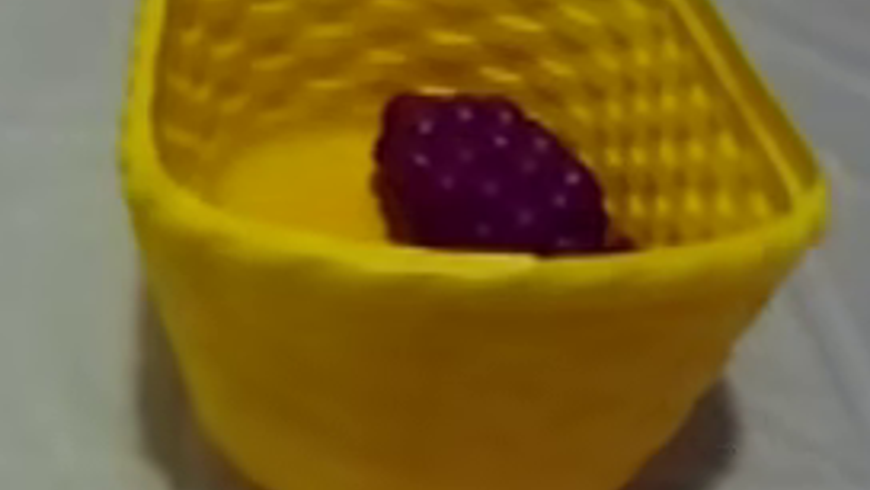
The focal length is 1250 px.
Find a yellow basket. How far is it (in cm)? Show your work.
Pixel: (458, 379)
Edge pixels: (122, 172), (798, 256)
Span in the image = sqrt((798 - 122)**2 + (256 - 172)**2) = 681 px
Physical span ~ 15.8 cm
Depth = focal length * physical span / span in the image = 1250 * 15.8 / 681 = 29.0 cm
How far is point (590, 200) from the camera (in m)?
0.392
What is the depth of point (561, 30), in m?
0.425
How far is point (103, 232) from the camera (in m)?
0.428
